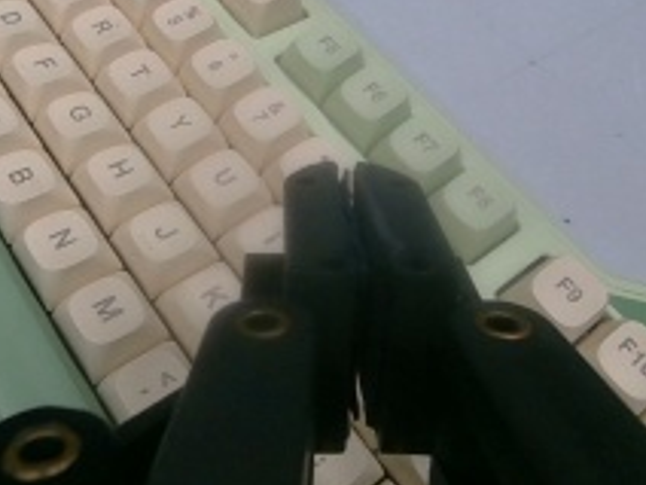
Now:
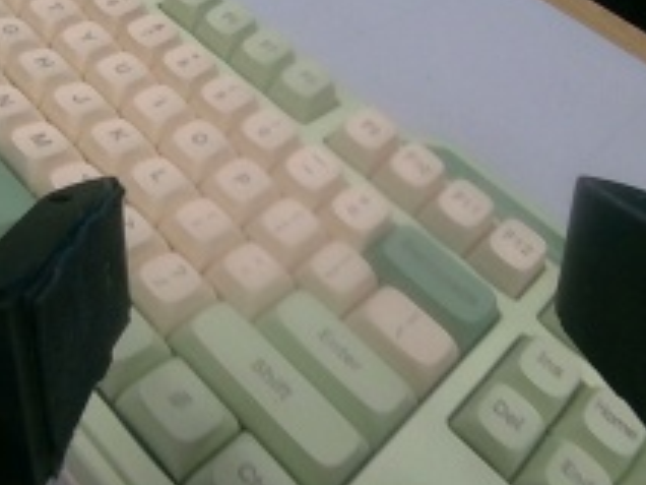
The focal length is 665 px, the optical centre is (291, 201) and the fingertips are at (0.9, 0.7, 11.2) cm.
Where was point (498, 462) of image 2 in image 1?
out of view
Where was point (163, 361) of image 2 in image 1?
out of view
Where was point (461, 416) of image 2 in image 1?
out of view
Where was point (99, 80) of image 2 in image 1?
[192, 198]
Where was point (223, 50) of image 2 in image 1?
[362, 139]
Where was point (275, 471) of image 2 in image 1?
out of view
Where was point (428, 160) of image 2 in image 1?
out of view
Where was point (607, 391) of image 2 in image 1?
out of view
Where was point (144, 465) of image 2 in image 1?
out of view
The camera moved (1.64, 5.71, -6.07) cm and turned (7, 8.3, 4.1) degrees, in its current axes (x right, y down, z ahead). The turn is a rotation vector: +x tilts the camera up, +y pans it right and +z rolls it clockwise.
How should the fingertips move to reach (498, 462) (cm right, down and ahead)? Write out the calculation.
Match in image 1: out of view, so can't triangulate
Estimated depth: about 15.4 cm
Right of the camera = (x - centre x) * depth / focal length = (498 - 291) * 15.4 / 665 = 4.8 cm
Down from the camera = (y - centre y) * depth / focal length = (462 - 201) * 15.4 / 665 = 6.0 cm
Offset = (right, down, depth) - fingertips = (4.8, 6.0, 15.4) - (0.9, 0.7, 11.2) = (3.9, 5.3, 4.2) cm
Between the fingers? no
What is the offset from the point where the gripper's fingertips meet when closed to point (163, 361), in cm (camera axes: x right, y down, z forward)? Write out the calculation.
Match in image 1: out of view, so can't triangulate
Estimated depth: about 15.1 cm
Right of the camera = (x - centre x) * depth / focal length = (163 - 291) * 15.1 / 665 = -2.9 cm
Down from the camera = (y - centre y) * depth / focal length = (361 - 201) * 15.1 / 665 = 3.6 cm
Offset = (right, down, depth) - fingertips = (-2.9, 3.6, 15.1) - (0.9, 0.7, 11.2) = (-3.8, 2.9, 3.9) cm
Between the fingers? no
